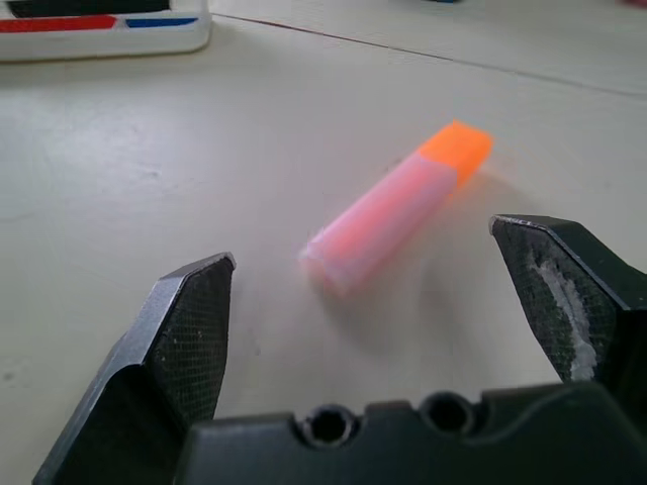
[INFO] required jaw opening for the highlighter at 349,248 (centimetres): 2.3
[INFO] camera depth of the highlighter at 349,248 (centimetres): 13.7
